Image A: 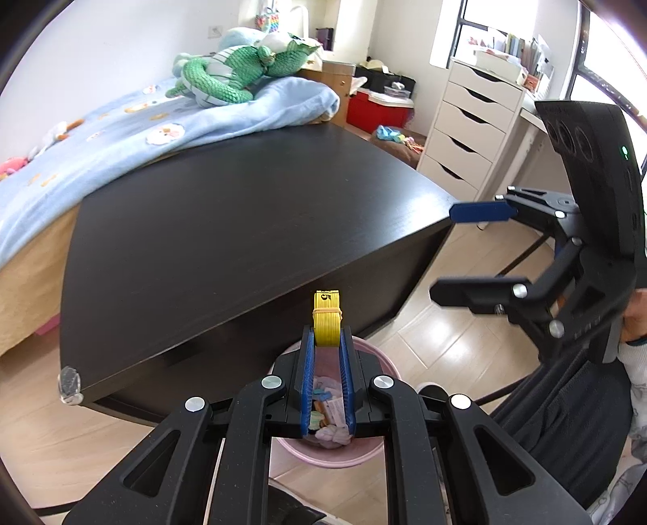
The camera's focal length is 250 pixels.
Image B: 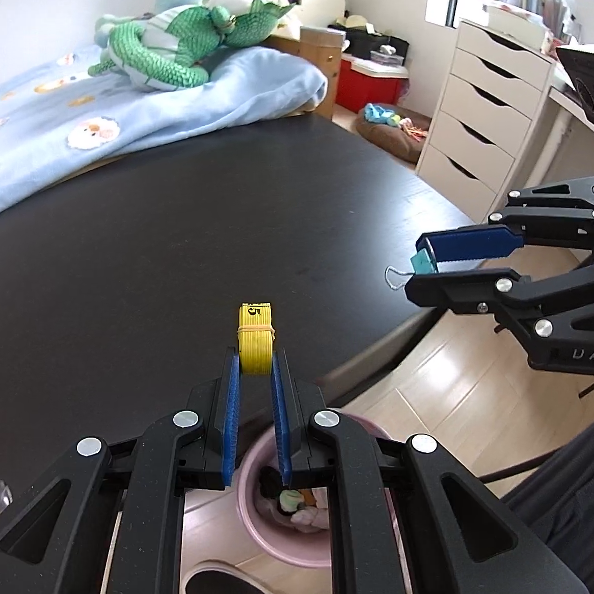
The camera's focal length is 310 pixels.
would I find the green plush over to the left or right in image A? left
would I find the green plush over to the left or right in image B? left
